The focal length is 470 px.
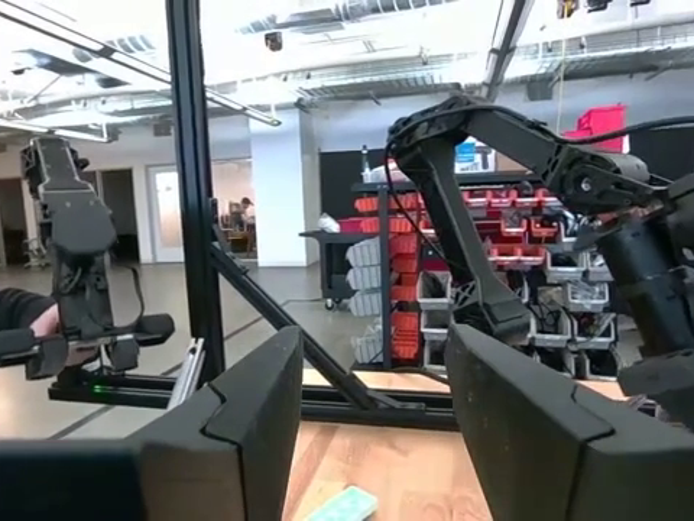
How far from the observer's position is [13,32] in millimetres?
3721

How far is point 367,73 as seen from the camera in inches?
188.01

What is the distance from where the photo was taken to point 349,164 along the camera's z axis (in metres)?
4.62

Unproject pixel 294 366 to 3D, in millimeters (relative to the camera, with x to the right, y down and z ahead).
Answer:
(-10, 20, 88)

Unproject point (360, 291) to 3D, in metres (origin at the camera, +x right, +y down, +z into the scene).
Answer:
(0.076, 0.179, 2.708)

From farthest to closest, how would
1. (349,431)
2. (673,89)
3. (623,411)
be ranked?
1. (673,89)
2. (349,431)
3. (623,411)

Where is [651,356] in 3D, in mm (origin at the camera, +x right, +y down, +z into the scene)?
(249, 79, 389)

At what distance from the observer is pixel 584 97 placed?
4838 millimetres

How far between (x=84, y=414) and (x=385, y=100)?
4330 mm

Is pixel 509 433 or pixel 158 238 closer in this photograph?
pixel 509 433

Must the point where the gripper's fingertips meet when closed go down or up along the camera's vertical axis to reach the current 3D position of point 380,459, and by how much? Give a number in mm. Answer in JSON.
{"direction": "down", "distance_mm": 198}

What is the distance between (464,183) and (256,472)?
2.12 metres

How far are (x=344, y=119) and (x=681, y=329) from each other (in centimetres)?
527.8

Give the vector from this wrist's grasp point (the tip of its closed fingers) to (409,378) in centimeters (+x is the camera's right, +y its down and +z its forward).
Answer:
(8.7, 15.7, 59.1)

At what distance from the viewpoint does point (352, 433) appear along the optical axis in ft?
1.86

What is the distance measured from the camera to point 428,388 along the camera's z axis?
64.6 centimetres

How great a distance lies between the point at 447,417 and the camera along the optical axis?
1.857 feet

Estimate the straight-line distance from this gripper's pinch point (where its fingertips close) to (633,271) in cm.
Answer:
37.7

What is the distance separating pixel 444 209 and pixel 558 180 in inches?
6.29

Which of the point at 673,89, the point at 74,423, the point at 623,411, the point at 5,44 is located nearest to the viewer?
the point at 623,411

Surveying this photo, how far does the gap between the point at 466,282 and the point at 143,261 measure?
5444 millimetres

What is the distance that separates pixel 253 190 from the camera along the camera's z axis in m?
5.49

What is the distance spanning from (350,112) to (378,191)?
318.1 centimetres

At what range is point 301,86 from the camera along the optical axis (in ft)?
16.62

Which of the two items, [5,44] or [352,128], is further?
[352,128]

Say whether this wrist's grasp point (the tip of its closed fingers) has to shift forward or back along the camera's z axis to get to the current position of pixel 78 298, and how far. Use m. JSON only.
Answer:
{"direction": "forward", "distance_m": 0.312}

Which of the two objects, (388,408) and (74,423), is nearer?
(388,408)
